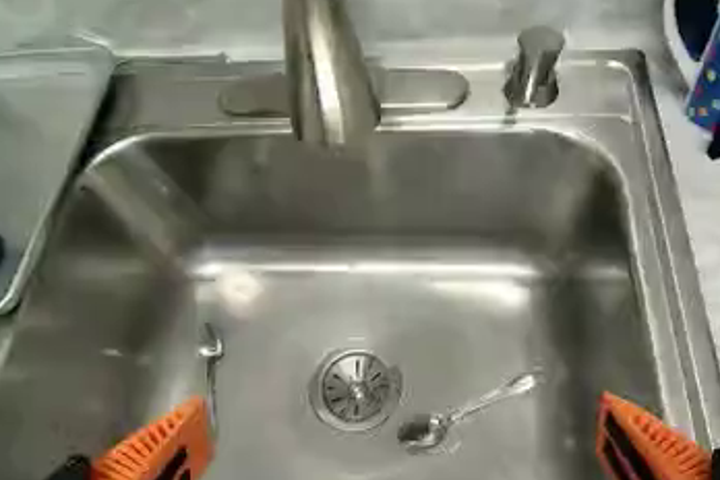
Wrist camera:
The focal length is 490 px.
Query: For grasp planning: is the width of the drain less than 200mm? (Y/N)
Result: Y
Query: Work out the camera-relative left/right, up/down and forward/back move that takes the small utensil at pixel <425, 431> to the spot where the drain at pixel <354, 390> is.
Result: 85mm left, 42mm up, 32mm forward
